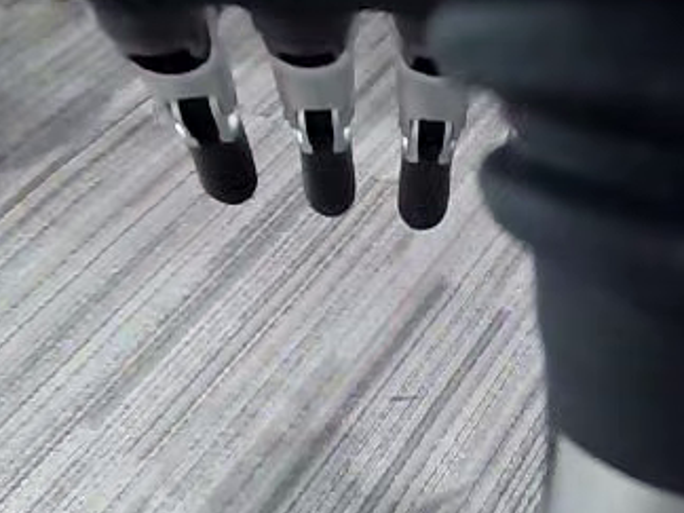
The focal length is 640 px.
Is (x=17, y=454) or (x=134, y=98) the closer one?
(x=17, y=454)

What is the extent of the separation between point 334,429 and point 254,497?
0.290 feet

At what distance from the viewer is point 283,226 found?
27.53 inches

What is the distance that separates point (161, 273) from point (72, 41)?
1.267ft

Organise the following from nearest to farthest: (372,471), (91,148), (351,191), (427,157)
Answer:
1. (427,157)
2. (351,191)
3. (372,471)
4. (91,148)

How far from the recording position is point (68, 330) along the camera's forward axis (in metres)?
0.64

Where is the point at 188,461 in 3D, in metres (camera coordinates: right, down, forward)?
(-0.133, 0.180, 0.556)

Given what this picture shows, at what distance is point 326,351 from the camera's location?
609mm

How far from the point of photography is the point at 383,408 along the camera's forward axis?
0.57 meters

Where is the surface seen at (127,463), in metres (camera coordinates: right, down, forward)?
(-0.185, 0.181, 0.559)

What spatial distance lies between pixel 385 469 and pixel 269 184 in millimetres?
349

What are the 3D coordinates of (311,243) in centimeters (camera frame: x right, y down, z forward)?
(-3.2, -1.1, 68.4)

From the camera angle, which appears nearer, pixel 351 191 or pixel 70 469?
pixel 351 191

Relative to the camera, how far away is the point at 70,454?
0.57m

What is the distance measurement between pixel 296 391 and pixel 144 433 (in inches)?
5.40

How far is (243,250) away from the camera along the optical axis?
686mm

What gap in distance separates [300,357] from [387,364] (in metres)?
0.08

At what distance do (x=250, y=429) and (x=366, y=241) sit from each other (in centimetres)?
23.1

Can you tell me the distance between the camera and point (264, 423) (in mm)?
571

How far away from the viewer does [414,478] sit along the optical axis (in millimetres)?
530

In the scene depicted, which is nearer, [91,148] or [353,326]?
[353,326]

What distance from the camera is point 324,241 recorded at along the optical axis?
68.5 centimetres

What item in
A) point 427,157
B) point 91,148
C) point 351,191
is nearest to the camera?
point 427,157
